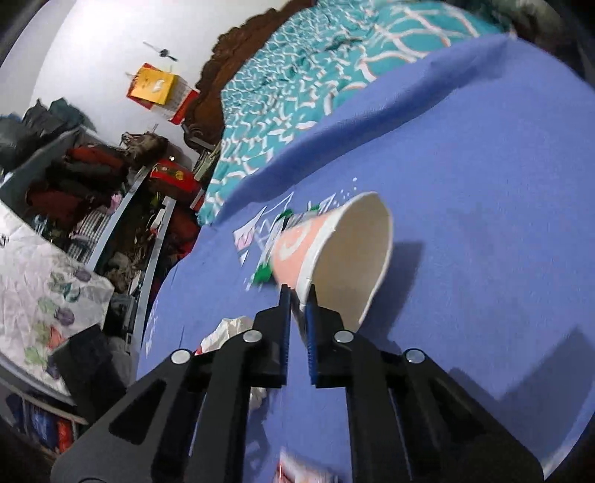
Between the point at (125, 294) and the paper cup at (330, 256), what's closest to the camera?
The paper cup at (330, 256).
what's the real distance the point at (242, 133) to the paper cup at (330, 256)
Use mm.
807 mm.
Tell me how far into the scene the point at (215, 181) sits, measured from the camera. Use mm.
674 mm.
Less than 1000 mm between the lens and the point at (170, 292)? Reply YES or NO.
YES.
